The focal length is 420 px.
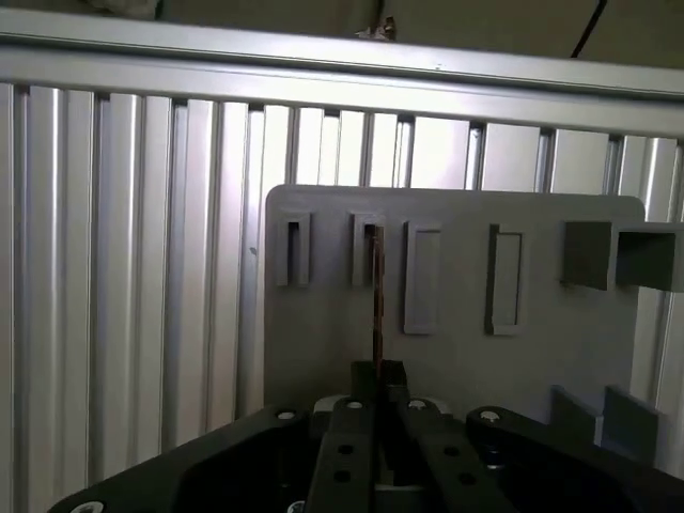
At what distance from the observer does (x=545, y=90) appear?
23.0cm

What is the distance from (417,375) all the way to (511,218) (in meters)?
0.099

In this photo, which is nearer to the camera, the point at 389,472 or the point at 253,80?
the point at 389,472

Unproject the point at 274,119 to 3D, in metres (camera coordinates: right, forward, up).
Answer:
(-0.036, 0.222, 0.075)

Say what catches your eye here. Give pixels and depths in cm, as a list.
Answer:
- slot blocks [370,248]: 21.6 cm
- grey holder plate [514,362]: 23.3 cm

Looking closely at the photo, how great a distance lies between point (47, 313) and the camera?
0.225m

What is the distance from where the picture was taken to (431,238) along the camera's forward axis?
0.713 feet

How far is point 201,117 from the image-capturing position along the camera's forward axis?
220 millimetres

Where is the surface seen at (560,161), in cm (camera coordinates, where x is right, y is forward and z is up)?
(12.0, 23.1, 5.5)

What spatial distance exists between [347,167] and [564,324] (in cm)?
14.8

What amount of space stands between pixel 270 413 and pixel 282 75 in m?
0.180

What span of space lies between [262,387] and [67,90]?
187 mm

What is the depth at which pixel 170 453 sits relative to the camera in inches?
3.60

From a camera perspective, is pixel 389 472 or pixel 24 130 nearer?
pixel 389 472

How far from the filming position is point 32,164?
8.58 inches

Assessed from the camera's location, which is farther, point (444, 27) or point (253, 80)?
point (444, 27)

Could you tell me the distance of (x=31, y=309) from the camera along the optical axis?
8.81 inches

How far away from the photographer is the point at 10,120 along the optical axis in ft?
0.705
